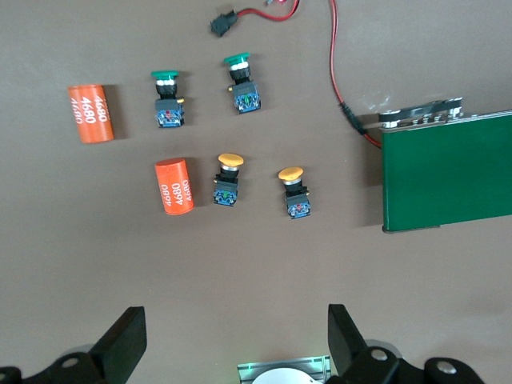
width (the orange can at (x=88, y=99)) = 4 centimeters
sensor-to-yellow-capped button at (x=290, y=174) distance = 48 centimeters
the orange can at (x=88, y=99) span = 8 centimeters
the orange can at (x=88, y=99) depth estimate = 43 centimeters
